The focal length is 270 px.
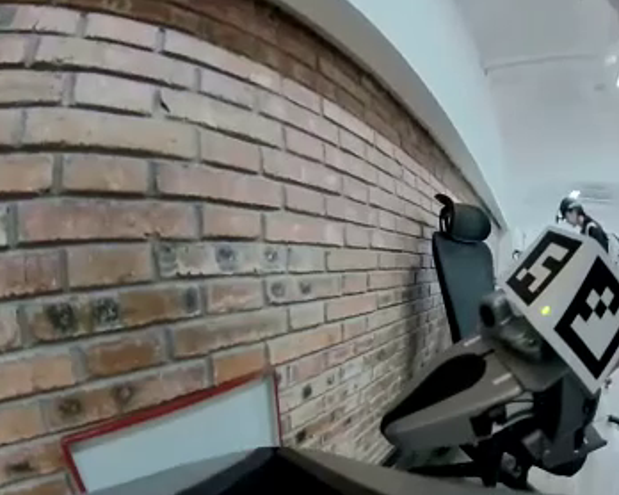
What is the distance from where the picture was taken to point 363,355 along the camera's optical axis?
73.3cm

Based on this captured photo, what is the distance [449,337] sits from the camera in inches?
59.05

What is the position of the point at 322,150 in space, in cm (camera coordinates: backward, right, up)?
(-62.0, 3.2, 21.9)

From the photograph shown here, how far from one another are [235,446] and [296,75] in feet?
2.494

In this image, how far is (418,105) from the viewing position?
2.927 ft

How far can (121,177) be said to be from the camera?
0.306m

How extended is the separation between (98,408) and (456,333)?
94.9 cm

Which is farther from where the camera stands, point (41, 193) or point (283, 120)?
point (283, 120)

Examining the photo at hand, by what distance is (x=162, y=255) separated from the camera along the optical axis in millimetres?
342

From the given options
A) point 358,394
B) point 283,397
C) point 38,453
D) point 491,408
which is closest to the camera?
point 491,408

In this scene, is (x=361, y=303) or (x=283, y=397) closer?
(x=283, y=397)

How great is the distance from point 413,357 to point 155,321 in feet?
3.421

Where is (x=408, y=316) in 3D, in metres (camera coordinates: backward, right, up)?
(-0.973, 0.376, -0.243)

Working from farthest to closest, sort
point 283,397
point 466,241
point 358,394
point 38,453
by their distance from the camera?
point 466,241 → point 358,394 → point 283,397 → point 38,453

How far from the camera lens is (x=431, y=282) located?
3.837ft

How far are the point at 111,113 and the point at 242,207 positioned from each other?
24.3cm

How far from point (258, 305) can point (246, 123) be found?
0.323 meters

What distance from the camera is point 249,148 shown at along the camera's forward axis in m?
0.468

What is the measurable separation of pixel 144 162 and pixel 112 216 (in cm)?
8.8

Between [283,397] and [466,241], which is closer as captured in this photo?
[283,397]

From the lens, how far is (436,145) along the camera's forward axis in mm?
1269

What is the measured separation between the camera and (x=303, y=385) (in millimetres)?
539

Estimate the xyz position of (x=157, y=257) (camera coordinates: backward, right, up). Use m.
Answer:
(-0.336, -0.208, -0.006)
